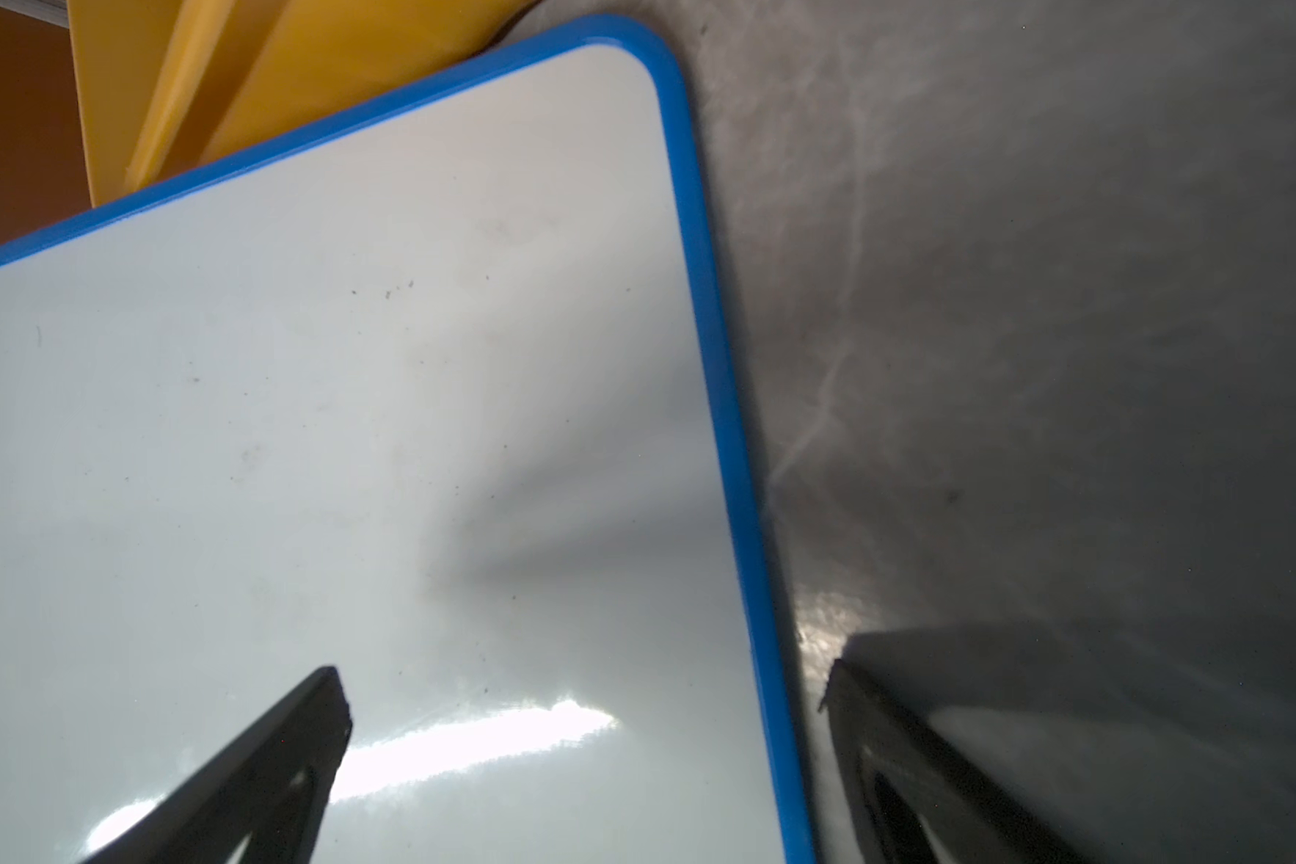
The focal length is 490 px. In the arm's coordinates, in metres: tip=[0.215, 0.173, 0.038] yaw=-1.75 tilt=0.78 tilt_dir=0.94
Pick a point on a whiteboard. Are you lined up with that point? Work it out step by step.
Whiteboard: pixel (332, 409)
Going straight down, the gripper lands at: (664, 640)
Gap right in the image: about -0.084 m
Gap up in the image: about 0.046 m
Image right, in the arm's axes = (cos(yaw), sin(yaw)) = (cos(-1.75), sin(-1.75)) = (-0.178, -0.984)
Image up, in the arm's axes = (-sin(yaw), cos(yaw)) = (0.984, -0.178)
Move = gap right * image right + gap up * image up = -0.084 * (-0.178, -0.984) + 0.046 * (0.984, -0.178) = (0.060, 0.074) m
Goal = tip + move = (0.215, 0.173) + (0.060, 0.074) = (0.275, 0.247) m
Distance to move = sqrt(0.060^2 + 0.074^2) = 0.095 m
Lined up (within 0.02 m)? 0.095 >= 0.02, so no
